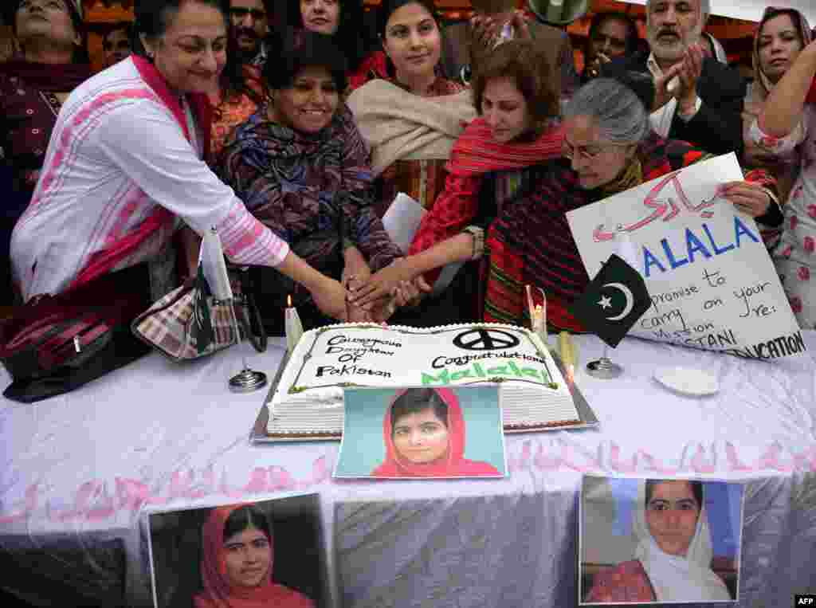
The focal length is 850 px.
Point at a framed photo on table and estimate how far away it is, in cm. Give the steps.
Location: (422, 433)
Edge pixels: (343, 435), (503, 432)
Span in pixels = sqrt((503 - 343)**2 + (435 - 432)**2) = 160 px
Real span ~ 29.0 cm
Depth = focal length * real span / span in pixels = 850 * 29.0 / 160 = 154.1 cm
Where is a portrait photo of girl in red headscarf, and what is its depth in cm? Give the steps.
Location: (240, 555)
Edge pixels: (151, 560), (319, 551)
Span in pixels = sqrt((319 - 151)**2 + (560 - 551)**2) = 168 px
Real span ~ 28.1 cm
Depth = focal length * real span / span in pixels = 850 * 28.1 / 168 = 142.2 cm
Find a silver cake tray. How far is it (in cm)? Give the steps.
Location: (267, 438)
Edge pixels: (255, 421), (587, 406)
Span in pixels = sqrt((587 - 255)**2 + (421 - 406)**2) = 332 px
Real span ~ 64.0 cm
Depth = focal length * real span / span in pixels = 850 * 64.0 / 332 = 163.9 cm
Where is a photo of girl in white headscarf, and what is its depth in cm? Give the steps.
Location: (664, 549)
Edge pixels: (636, 602), (701, 482)
Span in pixels = sqrt((701 - 636)**2 + (602 - 482)**2) = 136 px
Real span ~ 23.3 cm
Depth = focal length * real span / span in pixels = 850 * 23.3 / 136 = 145.6 cm
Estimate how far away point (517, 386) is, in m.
1.60
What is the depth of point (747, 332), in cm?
188.2
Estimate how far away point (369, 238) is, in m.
2.45
